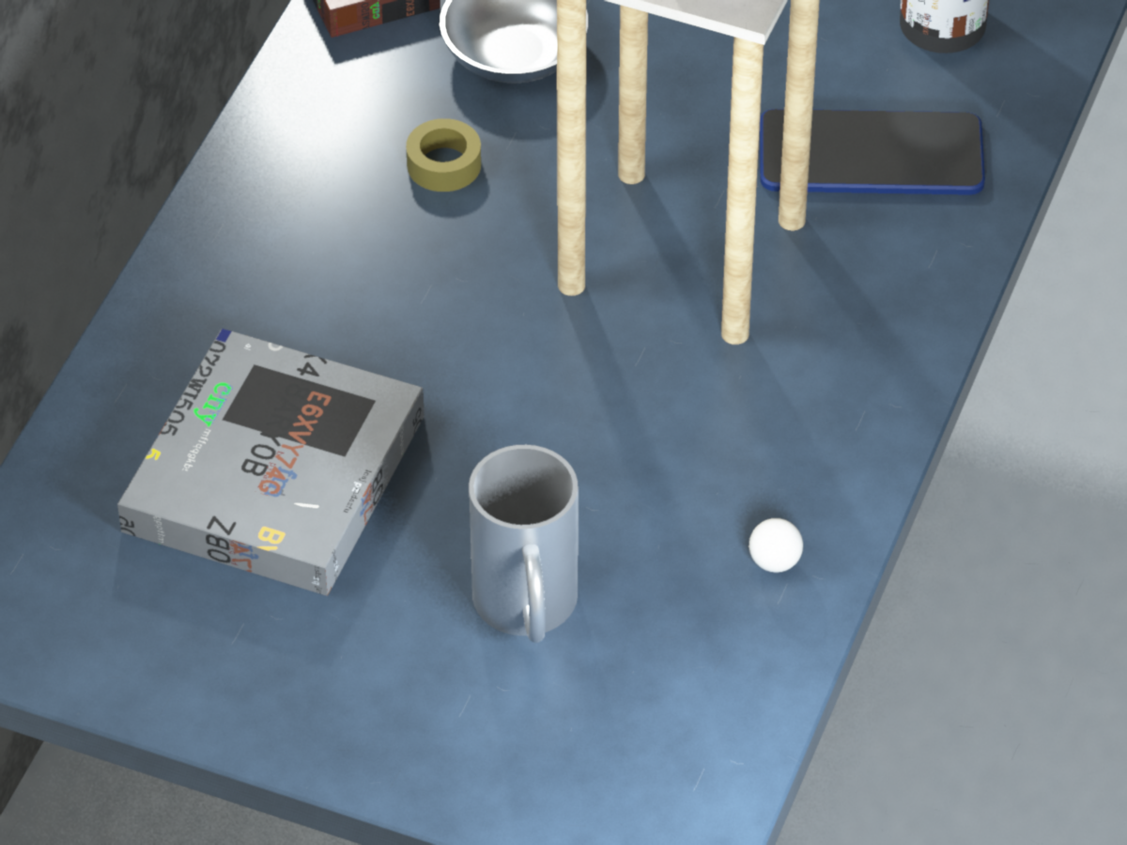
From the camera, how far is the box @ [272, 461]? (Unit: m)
About 2.55 m from the camera.
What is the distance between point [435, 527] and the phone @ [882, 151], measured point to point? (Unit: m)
Approximately 0.44 m.
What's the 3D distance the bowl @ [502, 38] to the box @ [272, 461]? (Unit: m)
~0.43 m
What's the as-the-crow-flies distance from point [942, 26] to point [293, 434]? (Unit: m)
They're about 0.57 m apart.
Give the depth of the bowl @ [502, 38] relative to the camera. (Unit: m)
About 2.83 m.
